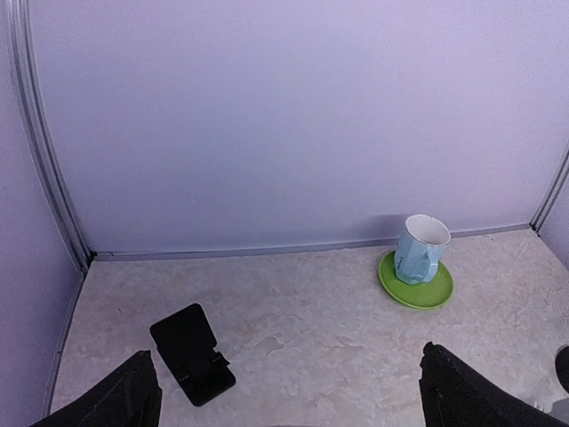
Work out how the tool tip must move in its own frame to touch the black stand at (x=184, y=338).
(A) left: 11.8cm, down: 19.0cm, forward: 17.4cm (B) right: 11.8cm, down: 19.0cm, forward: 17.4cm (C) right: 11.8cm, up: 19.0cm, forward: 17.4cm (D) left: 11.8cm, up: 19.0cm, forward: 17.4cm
A
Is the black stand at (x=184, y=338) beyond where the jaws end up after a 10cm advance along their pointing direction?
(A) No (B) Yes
B
